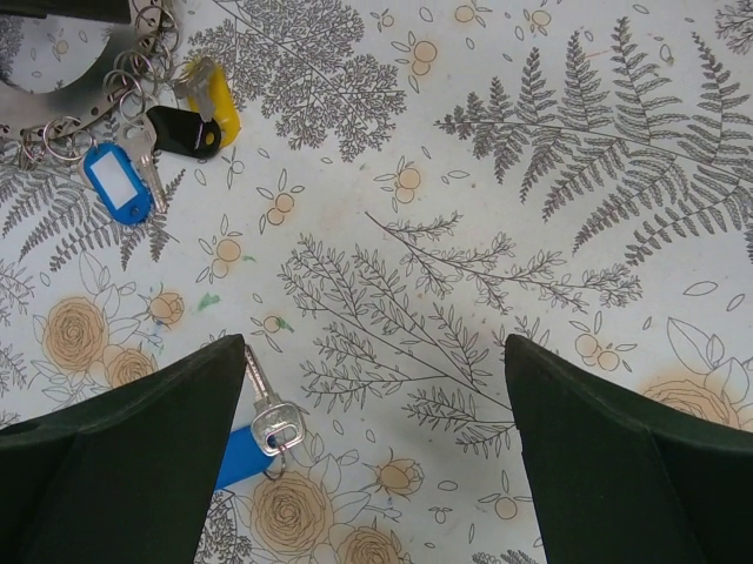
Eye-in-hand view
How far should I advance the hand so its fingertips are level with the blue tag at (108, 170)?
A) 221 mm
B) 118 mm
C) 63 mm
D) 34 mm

B

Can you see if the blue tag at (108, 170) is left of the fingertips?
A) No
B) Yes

B

